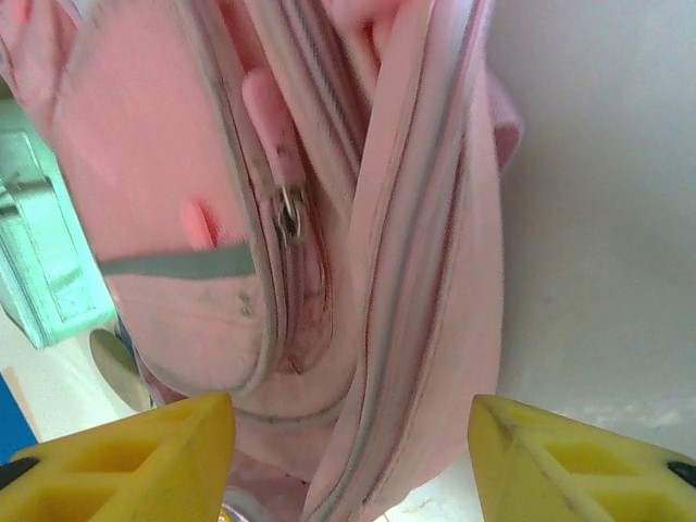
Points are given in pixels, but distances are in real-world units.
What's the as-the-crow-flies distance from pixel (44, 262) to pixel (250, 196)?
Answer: approx. 40 centimeters
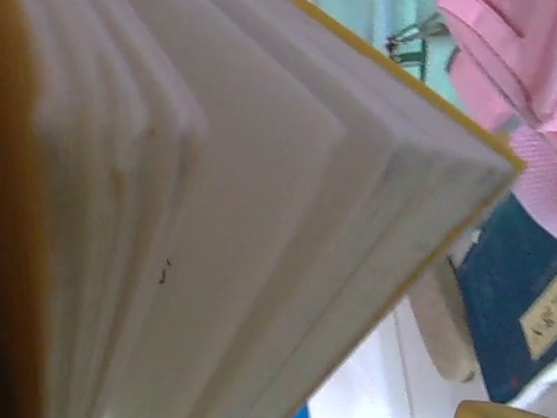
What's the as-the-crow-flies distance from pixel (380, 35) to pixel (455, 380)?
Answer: approx. 32 centimeters
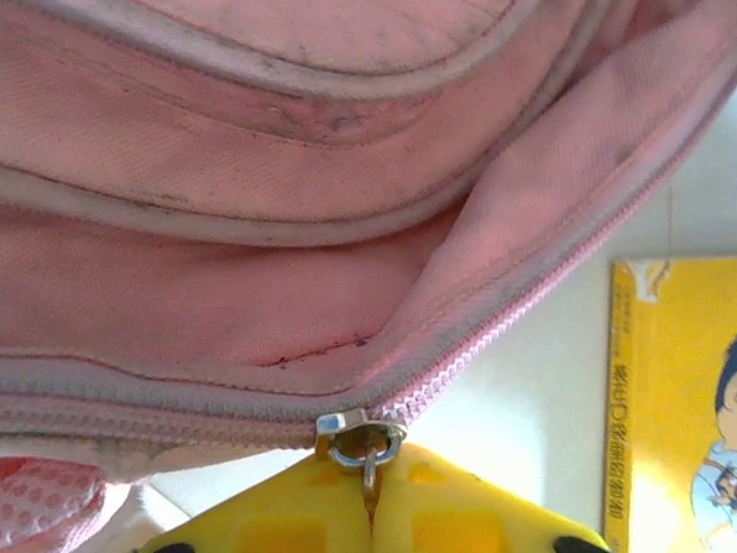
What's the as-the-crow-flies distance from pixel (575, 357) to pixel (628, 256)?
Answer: approx. 4 centimeters
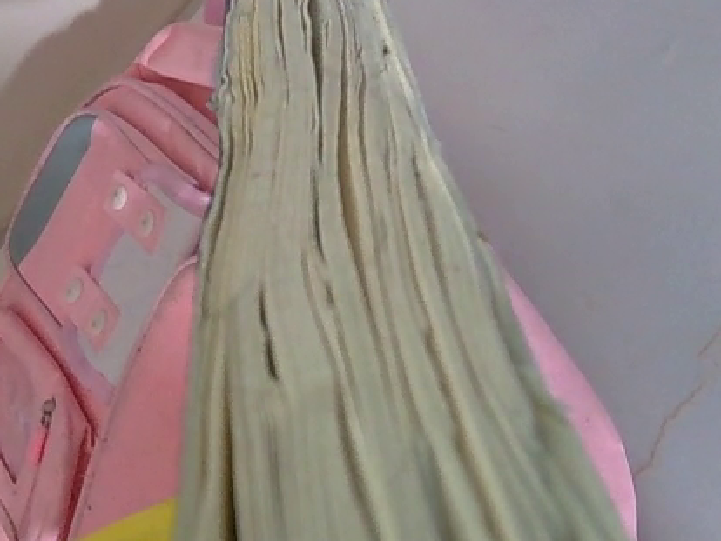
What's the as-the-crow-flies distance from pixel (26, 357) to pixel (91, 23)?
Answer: approx. 26 centimeters
